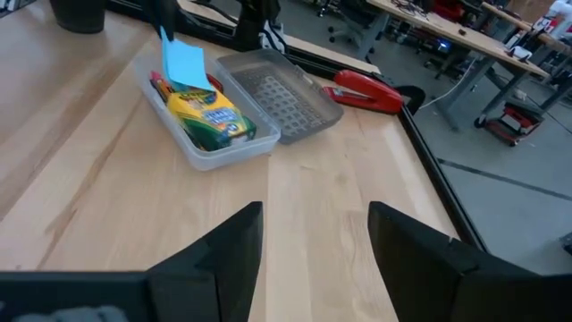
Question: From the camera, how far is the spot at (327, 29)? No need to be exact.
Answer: About 3.67 meters.

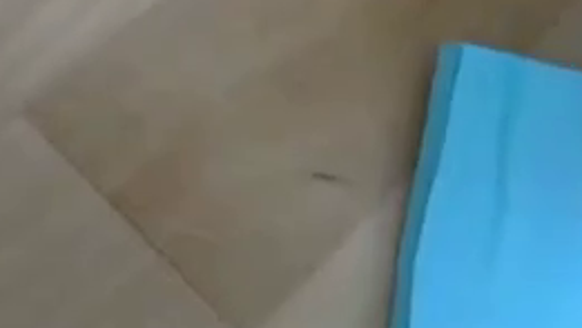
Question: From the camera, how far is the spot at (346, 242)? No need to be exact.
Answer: About 0.12 meters.

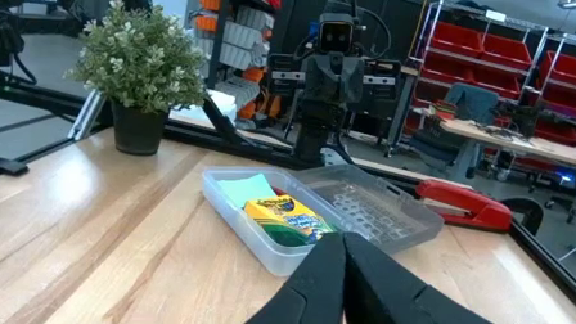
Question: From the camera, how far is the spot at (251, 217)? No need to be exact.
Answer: About 0.46 meters.

